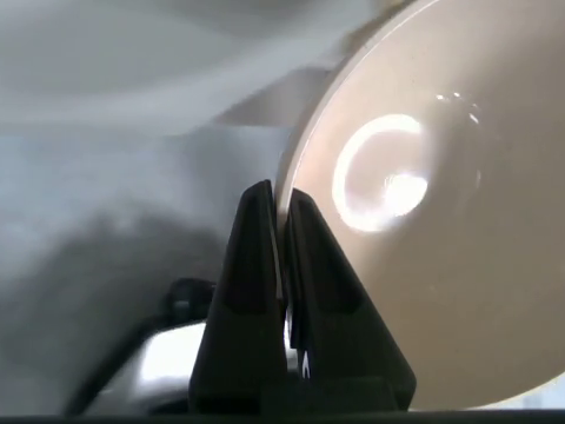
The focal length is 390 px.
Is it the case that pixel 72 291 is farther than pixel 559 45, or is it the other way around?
pixel 72 291

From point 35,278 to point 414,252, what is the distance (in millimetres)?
602

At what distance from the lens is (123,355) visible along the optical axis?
17.79 inches

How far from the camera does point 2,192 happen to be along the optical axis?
529mm

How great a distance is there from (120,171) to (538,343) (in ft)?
1.964

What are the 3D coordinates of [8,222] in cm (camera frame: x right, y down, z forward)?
(-41.2, 1.5, 53.8)

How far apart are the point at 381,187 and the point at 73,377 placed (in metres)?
0.660

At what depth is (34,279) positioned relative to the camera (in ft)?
1.854

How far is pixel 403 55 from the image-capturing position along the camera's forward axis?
0.428ft

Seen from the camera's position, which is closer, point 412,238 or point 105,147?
point 412,238

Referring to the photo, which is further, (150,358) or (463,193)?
(150,358)

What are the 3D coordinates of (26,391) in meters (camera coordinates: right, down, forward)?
(-0.414, 0.291, 0.575)

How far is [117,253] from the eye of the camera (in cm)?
62.6

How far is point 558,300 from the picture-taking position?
0.156 m

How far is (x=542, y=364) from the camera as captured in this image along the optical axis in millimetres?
147

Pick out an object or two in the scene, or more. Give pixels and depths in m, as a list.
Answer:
- bowl (462,201): 0.169 m

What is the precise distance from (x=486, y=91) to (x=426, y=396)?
0.114m

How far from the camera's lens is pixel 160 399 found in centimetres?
46.4
